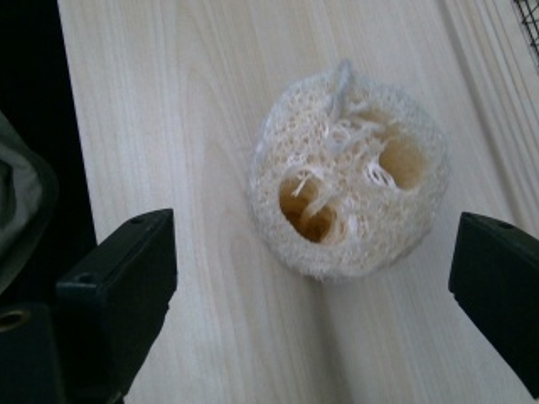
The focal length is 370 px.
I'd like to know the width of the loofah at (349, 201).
5.8 cm
